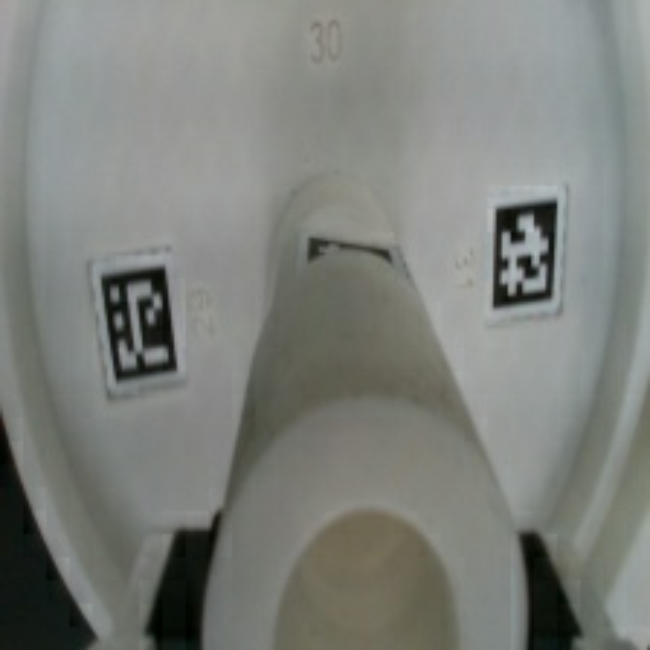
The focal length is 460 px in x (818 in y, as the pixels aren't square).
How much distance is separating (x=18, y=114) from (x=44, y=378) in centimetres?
4.7

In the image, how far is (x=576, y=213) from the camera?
0.15 m

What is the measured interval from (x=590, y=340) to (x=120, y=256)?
0.16m

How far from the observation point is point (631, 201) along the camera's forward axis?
0.14 meters

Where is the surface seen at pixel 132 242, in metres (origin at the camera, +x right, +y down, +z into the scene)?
(-0.062, -0.014, 0.144)

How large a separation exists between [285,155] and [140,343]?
0.195ft

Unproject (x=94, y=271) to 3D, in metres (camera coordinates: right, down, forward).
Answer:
(-0.074, -0.009, 0.145)

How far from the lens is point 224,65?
135mm

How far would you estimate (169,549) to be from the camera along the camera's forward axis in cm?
8.0

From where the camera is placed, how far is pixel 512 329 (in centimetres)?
15.6

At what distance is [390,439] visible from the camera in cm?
5.3

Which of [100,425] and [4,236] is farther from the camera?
[100,425]

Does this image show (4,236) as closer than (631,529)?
Yes

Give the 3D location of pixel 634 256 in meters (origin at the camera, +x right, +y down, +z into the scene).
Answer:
(0.097, -0.011, 0.147)

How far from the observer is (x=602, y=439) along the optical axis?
0.517 feet

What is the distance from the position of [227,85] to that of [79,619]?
128 mm

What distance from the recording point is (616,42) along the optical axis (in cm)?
13.6

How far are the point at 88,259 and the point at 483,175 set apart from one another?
0.410 ft

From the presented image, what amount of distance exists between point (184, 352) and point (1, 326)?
0.167 feet

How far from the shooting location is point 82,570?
15.1cm
